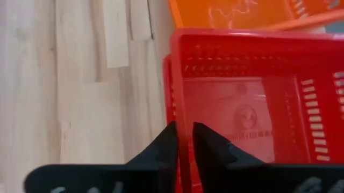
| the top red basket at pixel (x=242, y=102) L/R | right |
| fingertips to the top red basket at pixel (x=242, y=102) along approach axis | 2.8 inches |
